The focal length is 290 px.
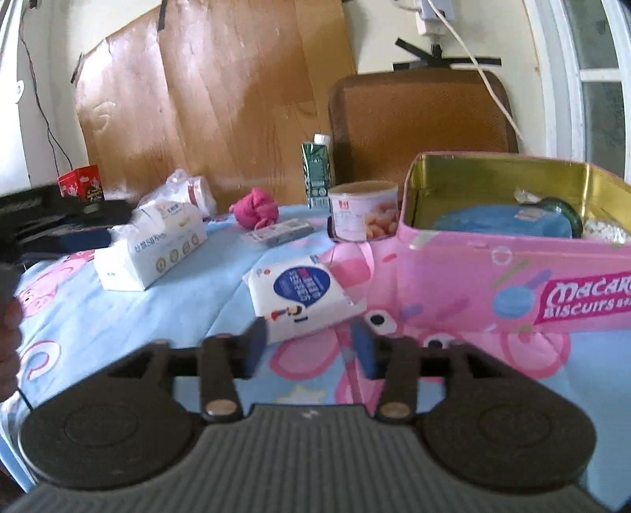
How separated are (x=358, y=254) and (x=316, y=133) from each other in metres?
0.349

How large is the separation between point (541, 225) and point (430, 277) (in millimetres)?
86

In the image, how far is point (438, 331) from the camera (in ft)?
0.587

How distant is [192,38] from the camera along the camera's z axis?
47.2cm

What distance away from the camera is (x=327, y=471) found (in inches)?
1.57

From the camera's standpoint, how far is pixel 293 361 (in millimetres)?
179

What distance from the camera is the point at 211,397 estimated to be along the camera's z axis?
6.1 cm

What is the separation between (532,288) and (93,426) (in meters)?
0.205

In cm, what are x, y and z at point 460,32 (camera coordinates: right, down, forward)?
(29.6, -43.5, 39.1)

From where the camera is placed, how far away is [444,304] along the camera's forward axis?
171 mm

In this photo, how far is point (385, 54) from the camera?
1.467 feet

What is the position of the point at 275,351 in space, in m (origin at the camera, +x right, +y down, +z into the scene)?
(-0.022, 0.064, 0.189)

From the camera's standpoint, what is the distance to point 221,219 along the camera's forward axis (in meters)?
0.523

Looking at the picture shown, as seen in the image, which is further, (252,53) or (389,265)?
(252,53)

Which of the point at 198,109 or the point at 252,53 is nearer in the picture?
the point at 252,53

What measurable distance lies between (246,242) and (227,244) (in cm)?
2.8

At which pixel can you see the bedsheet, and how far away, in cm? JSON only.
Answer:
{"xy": [118, 315], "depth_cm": 25.5}

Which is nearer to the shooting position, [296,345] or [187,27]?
[296,345]
